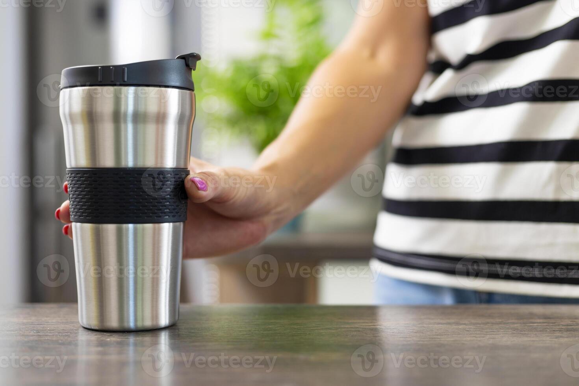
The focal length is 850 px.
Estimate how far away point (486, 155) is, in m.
0.765
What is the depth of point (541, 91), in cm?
72.5
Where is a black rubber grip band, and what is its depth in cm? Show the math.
Pixel: (127, 195)
Edge pixels: (69, 195), (186, 196)
Apparent size = sqrt((186 - 69)^2 + (196 - 195)^2) = 117 px
Physical size ≈ 7.7 cm
Distance from the camera = focal length * physical size / apparent size = 850 * 7.7 / 117 = 55.9 cm
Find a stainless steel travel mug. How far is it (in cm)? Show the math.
Pixel: (127, 187)
Edge pixels: (125, 329), (130, 65)
Apparent size = sqrt((130 - 125)^2 + (329 - 65)^2) = 264 px
Physical size ≈ 17.6 cm
Distance from the camera = focal length * physical size / apparent size = 850 * 17.6 / 264 = 56.7 cm
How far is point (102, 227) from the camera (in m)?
0.568
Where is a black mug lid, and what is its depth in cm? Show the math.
Pixel: (135, 74)
Edge pixels: (60, 80), (194, 69)
Apparent size = sqrt((194 - 60)^2 + (80 - 69)^2) = 134 px
Physical size ≈ 8.8 cm
Distance from the camera = focal length * physical size / apparent size = 850 * 8.8 / 134 = 55.8 cm
